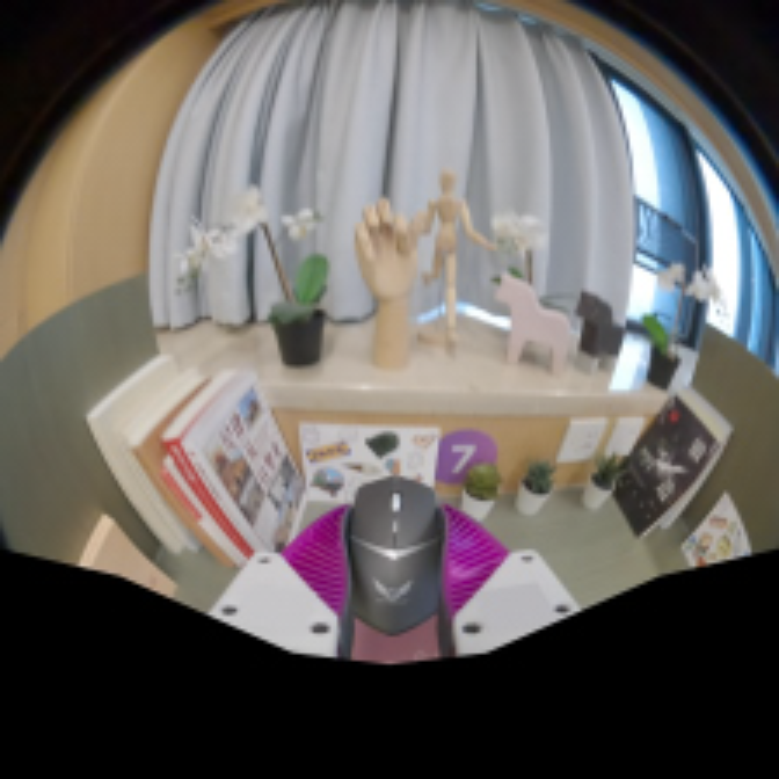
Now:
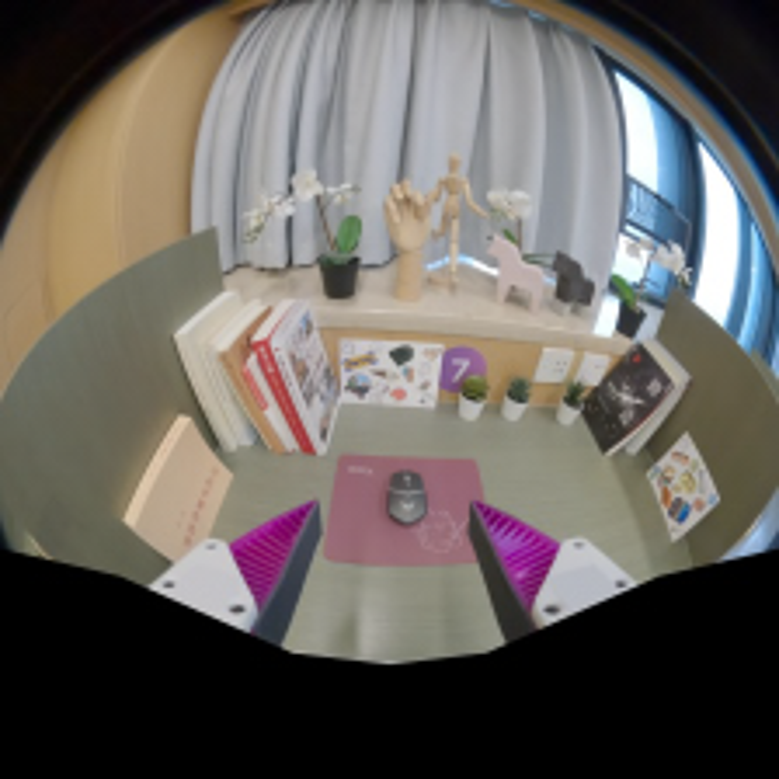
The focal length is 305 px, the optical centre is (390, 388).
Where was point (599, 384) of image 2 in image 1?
[631, 452]
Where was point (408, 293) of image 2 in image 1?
[390, 359]
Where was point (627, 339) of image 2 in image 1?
[662, 392]
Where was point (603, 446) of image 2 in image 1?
[637, 529]
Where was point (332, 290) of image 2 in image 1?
[289, 356]
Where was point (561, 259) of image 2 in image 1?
[587, 301]
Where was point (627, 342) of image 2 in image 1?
[662, 396]
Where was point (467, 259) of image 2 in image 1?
[468, 307]
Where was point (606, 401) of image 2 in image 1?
[640, 473]
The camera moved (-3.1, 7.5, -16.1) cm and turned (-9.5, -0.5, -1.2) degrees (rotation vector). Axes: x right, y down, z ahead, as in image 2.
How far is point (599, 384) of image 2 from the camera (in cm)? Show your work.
Match in image 1: (631, 452)
Lens distortion: too large to triangulate
Estimated depth ≈ 64.4 cm
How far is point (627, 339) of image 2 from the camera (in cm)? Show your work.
Match in image 1: (662, 392)
Lens distortion: too large to triangulate
Estimated depth ≈ 59.3 cm
